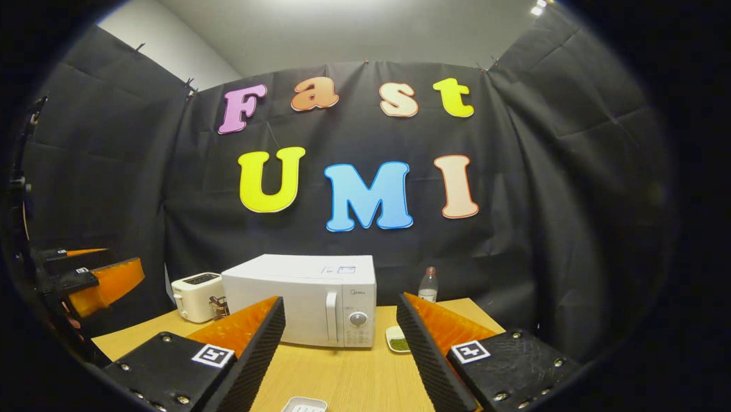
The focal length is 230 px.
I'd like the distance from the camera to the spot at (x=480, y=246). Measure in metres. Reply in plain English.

Close to 0.843 metres.

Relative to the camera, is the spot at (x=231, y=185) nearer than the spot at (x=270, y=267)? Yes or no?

No.

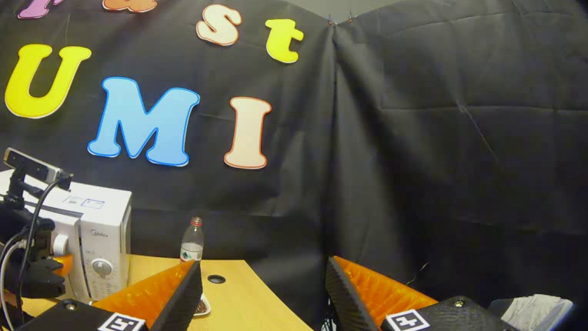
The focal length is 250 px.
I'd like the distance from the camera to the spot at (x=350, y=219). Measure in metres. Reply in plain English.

Close to 0.898 metres.

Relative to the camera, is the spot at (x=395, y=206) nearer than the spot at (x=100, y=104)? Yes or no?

No.

